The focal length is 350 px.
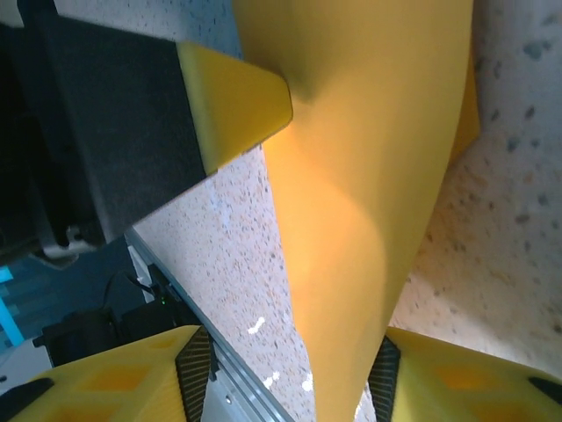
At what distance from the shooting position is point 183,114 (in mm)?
90

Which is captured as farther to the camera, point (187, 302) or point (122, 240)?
point (122, 240)

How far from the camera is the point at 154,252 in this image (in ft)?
1.590

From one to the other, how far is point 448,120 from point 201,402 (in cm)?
9.3

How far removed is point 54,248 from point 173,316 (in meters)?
0.344

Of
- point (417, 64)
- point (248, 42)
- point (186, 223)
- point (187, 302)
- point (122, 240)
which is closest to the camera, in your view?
point (417, 64)

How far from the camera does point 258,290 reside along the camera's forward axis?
0.216m

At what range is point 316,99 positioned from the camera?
4.51 inches

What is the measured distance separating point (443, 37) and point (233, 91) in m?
0.054

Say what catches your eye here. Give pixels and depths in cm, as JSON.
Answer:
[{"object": "paper", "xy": [369, 176], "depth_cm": 10.6}]

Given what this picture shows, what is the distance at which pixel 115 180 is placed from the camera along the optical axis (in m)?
0.091

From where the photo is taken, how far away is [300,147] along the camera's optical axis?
129mm

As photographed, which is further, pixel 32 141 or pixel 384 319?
pixel 384 319

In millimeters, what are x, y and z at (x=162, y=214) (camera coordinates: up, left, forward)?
(1, 128, 366)

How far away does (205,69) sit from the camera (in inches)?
3.52

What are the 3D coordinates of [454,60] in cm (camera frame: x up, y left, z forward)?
(3.4, -3.8, 7.6)

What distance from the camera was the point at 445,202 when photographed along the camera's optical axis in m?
0.091
